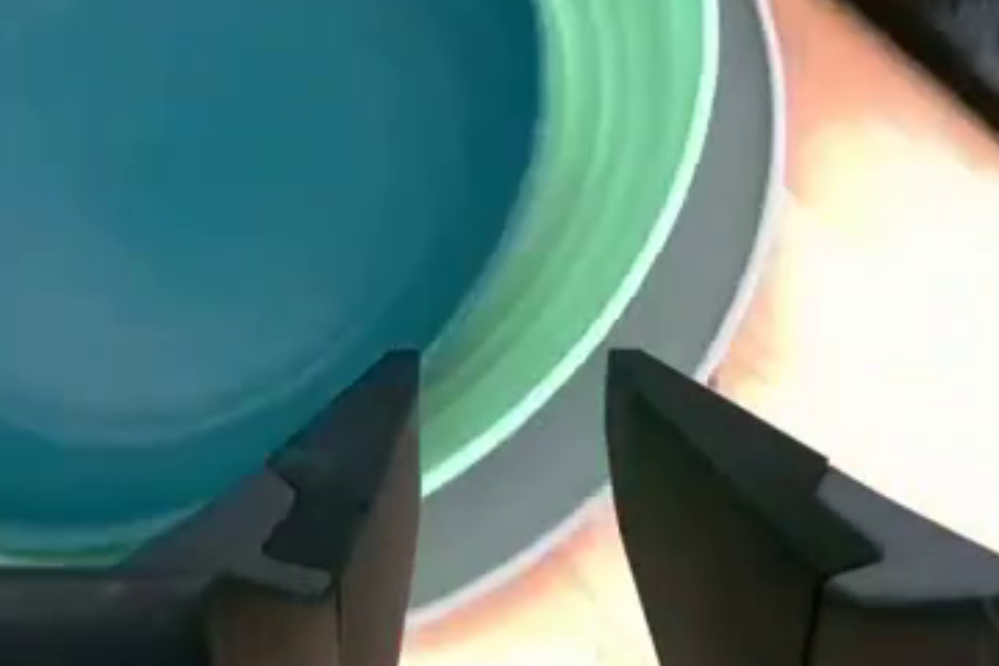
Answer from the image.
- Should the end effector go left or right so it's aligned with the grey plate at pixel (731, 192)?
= right
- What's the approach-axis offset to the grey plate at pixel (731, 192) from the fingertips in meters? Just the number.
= 0.098
